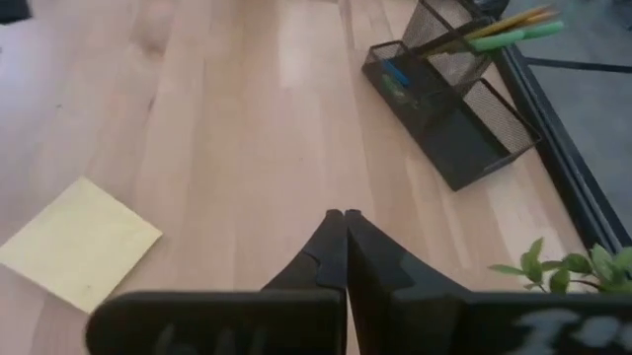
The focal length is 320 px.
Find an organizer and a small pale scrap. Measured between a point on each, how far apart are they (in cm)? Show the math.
Organizer: pixel (472, 134), depth ≈ 41.0 cm
Small pale scrap: pixel (77, 248), depth ≈ 24.6 cm
Difference in the image plane ≈ 39.8 cm
Depth difference = 41.0 − 24.6 = 16.4 cm
Straight-line distance = √(difference in the image plane² + depth difference²) = √(39.8² + 16.4²) = 43.0 cm
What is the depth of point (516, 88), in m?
0.462
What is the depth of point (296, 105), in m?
0.390
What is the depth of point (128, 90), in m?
0.359
